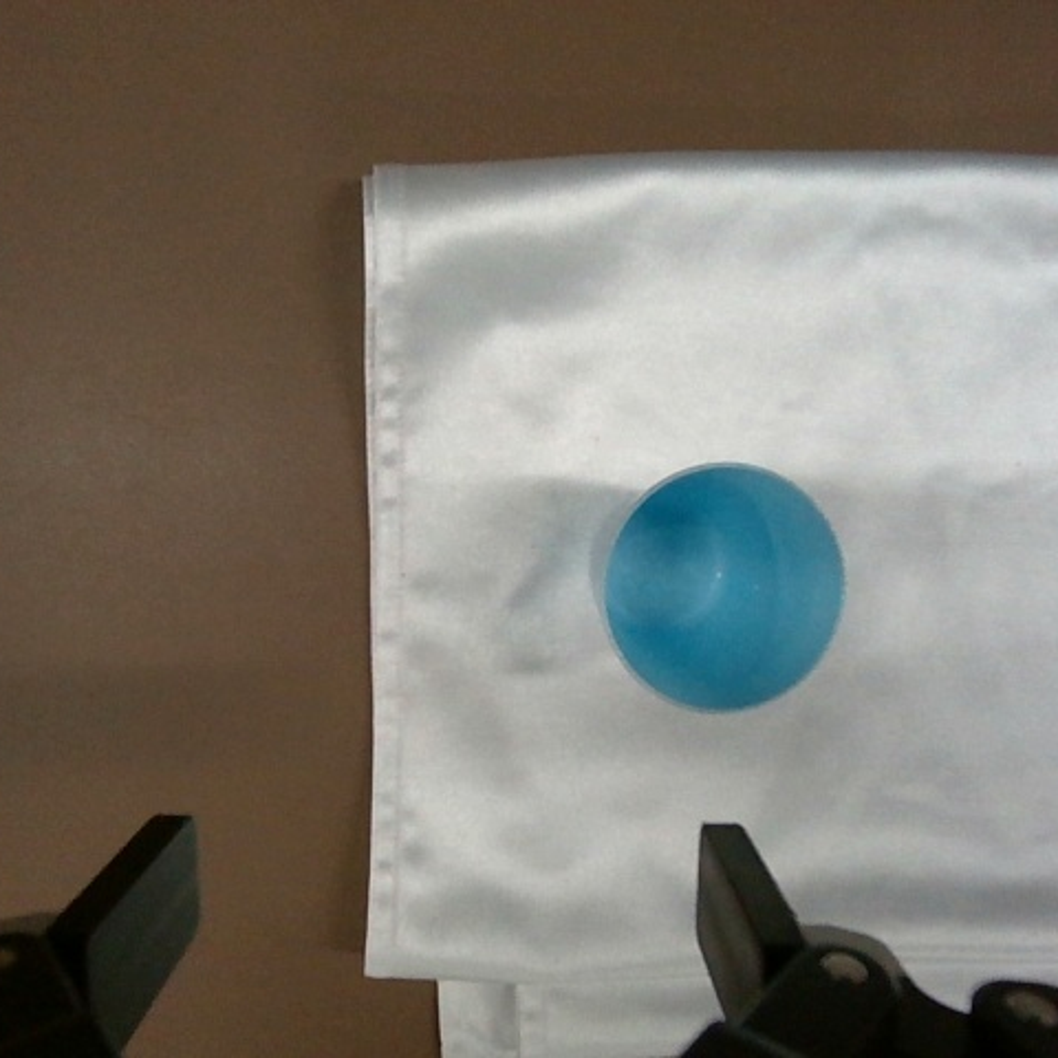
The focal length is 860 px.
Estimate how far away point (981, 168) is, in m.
0.334
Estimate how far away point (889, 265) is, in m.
0.338
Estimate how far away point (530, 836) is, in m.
0.338
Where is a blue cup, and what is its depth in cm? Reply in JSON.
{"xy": [724, 574], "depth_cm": 33.9}
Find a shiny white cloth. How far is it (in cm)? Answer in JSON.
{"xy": [953, 342], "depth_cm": 34.4}
